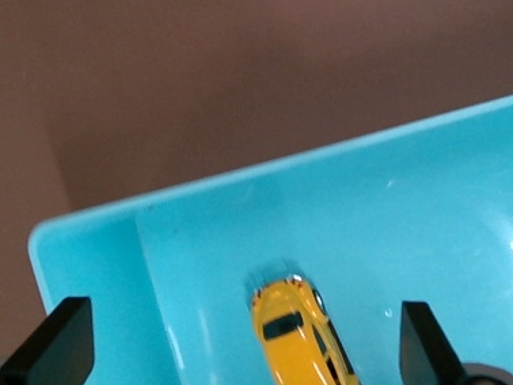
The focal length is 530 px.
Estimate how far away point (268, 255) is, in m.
0.35
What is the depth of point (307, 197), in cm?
34.5
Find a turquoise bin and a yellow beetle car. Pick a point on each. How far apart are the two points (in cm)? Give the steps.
Turquoise bin: pixel (460, 201), depth ≈ 33.1 cm
Yellow beetle car: pixel (312, 359), depth ≈ 31.5 cm
Difference in the image plane ≈ 13.2 cm
Depth difference = 33.1 − 31.5 = 1.6 cm
Straight-line distance = √(difference in the image plane² + depth difference²) = √(13.2² + 1.6²) = 13.3 cm
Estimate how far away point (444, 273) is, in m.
0.33
